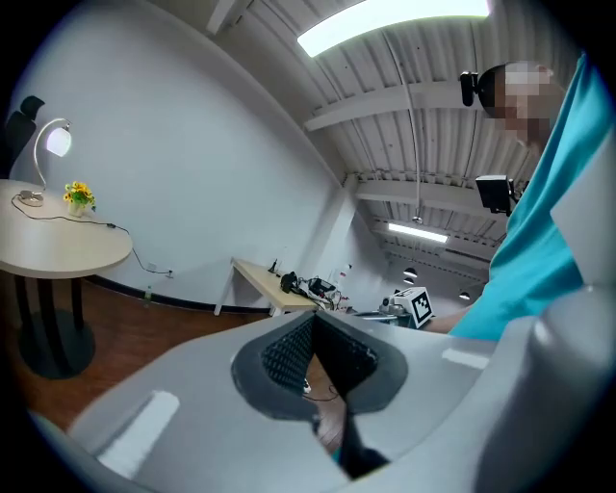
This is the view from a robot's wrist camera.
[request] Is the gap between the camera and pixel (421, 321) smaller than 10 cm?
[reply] No
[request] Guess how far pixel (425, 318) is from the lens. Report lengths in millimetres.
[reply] 247 mm, roughly.
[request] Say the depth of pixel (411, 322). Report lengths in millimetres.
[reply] Its depth is about 243 mm.
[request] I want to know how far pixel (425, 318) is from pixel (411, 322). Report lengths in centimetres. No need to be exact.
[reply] About 4 cm.
